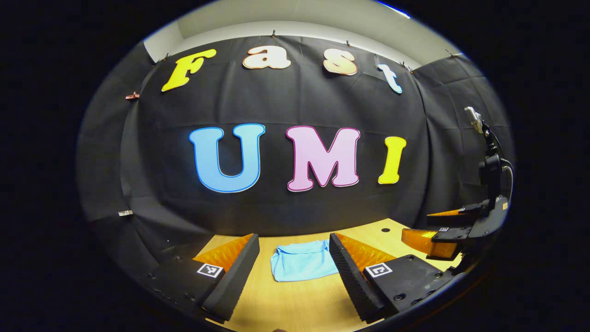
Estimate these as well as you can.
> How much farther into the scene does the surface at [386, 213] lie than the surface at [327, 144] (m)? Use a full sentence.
The distance from the camera to the surface at [386, 213] exceeds that to the surface at [327, 144] by 0.131 m.
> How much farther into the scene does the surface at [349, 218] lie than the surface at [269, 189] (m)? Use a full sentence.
The distance from the camera to the surface at [349, 218] exceeds that to the surface at [269, 189] by 0.094 m.
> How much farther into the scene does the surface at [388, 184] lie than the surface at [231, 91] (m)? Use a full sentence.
The distance from the camera to the surface at [388, 184] exceeds that to the surface at [231, 91] by 0.162 m.
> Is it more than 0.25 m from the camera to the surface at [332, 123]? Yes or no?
yes
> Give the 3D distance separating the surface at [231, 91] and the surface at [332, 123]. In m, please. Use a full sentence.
Going straight from the surface at [231, 91] to the surface at [332, 123] covers 0.486 m.
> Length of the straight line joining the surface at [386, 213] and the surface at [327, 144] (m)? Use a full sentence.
The segment joining the surface at [386, 213] and the surface at [327, 144] has a length of 0.607 m.
